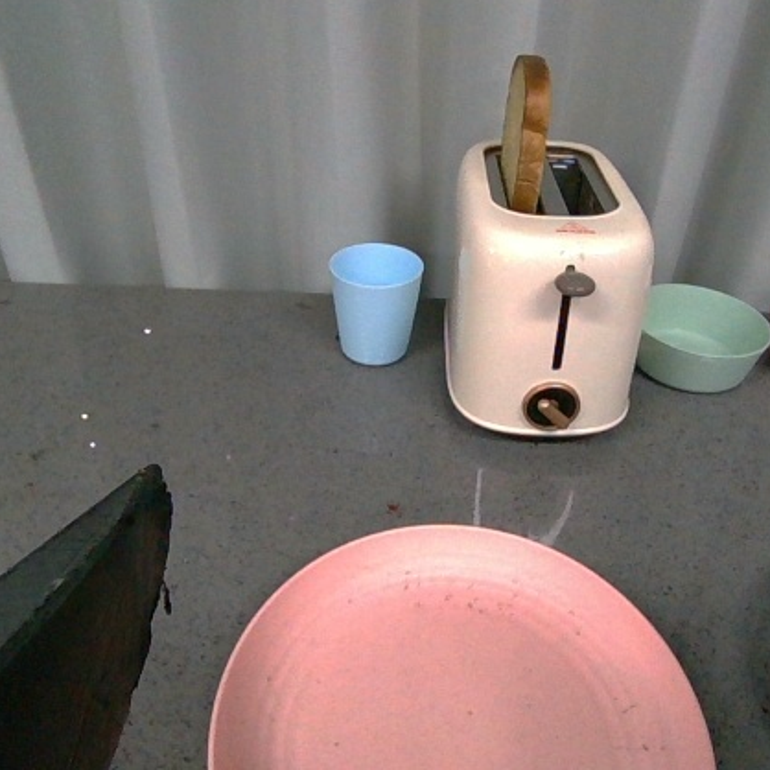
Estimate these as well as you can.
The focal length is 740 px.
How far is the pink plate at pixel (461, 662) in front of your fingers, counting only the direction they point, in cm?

17.5 cm

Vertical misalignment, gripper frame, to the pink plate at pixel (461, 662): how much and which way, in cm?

27.6 cm down

